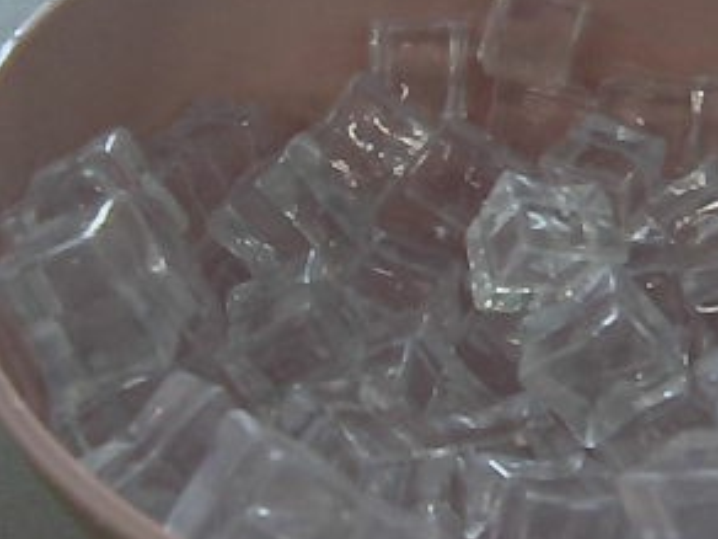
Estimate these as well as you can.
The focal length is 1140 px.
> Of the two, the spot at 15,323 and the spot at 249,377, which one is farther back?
The spot at 249,377.
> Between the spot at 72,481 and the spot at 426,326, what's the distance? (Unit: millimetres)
111 millimeters.
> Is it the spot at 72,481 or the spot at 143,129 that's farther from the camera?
The spot at 143,129.
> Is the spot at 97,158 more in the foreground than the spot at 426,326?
Yes.
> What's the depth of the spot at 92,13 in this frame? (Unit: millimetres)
219 millimeters.
